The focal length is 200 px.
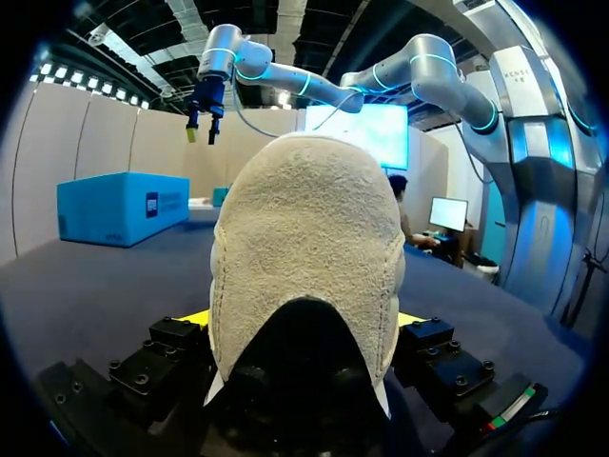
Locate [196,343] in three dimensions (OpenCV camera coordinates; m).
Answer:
(-0.041, 0.043, 0.061)

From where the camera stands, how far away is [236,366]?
0.154 feet

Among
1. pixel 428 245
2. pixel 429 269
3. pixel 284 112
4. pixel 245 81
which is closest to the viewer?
pixel 429 269

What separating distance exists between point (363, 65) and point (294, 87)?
433.1cm

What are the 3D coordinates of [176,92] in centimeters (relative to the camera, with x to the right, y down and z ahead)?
(-321.9, -356.7, 342.0)

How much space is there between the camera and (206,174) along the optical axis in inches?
89.01

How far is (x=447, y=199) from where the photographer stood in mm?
2016

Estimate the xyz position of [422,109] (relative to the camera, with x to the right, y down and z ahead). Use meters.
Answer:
(2.381, -2.479, 2.938)

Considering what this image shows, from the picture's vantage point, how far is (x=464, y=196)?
2196 millimetres

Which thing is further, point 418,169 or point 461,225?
point 418,169

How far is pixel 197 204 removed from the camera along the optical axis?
168.5 cm

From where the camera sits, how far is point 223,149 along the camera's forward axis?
2.221 m

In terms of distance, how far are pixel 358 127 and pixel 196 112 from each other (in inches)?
66.86

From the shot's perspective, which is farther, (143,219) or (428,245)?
(428,245)

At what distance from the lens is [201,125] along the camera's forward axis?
2.124m

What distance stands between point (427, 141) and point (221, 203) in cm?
262.5

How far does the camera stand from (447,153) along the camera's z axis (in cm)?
232.5

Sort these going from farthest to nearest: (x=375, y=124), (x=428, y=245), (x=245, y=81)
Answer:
(x=428, y=245), (x=375, y=124), (x=245, y=81)

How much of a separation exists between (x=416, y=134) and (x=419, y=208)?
3.139 ft

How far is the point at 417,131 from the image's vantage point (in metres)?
2.051

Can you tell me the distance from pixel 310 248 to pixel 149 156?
8.635 feet

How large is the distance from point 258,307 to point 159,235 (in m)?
0.452

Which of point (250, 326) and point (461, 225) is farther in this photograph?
point (461, 225)
